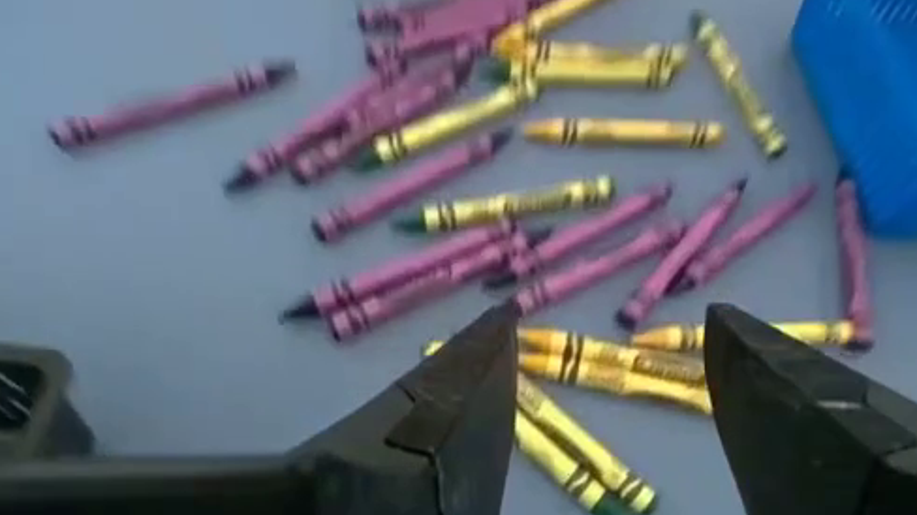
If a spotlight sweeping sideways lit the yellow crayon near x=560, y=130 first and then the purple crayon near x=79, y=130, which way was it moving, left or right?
left

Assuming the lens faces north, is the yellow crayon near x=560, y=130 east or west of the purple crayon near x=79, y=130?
east

